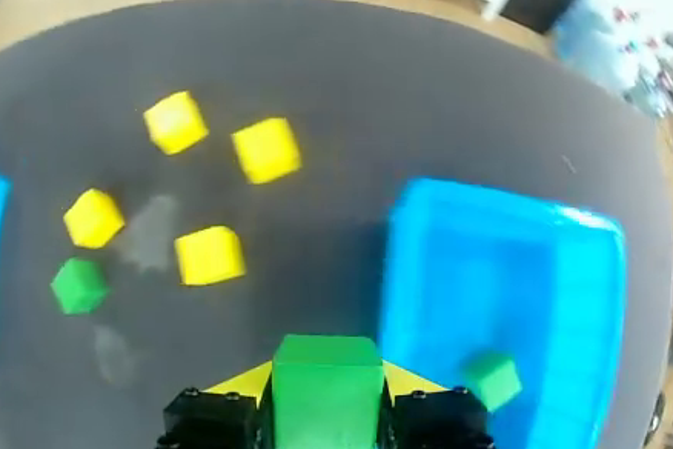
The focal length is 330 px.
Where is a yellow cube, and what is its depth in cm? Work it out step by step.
Location: (268, 149)
Edges: (239, 161), (294, 139)
Size in the image = sqrt((294 - 239)**2 + (161 - 139)**2) = 59 px
Real size ~ 3.7 cm
Depth = focal length * real size / size in the image = 330 * 3.7 / 59 = 20.7 cm
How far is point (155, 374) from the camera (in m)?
0.201
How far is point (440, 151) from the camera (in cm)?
23.2
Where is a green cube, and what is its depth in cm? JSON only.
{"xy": [329, 377], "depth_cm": 9.4}
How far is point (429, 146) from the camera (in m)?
0.232
